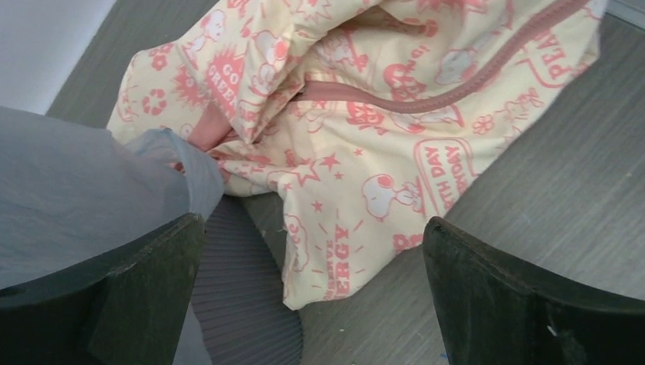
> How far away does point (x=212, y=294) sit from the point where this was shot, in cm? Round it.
26 cm.
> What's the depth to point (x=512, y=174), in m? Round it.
Roughly 0.28 m from the viewpoint.
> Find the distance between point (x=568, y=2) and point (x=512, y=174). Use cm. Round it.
It's about 11 cm.
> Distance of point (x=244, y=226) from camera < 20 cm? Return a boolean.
False
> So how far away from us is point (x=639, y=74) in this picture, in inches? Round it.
10 in.
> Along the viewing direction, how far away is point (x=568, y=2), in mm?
218 mm, roughly.
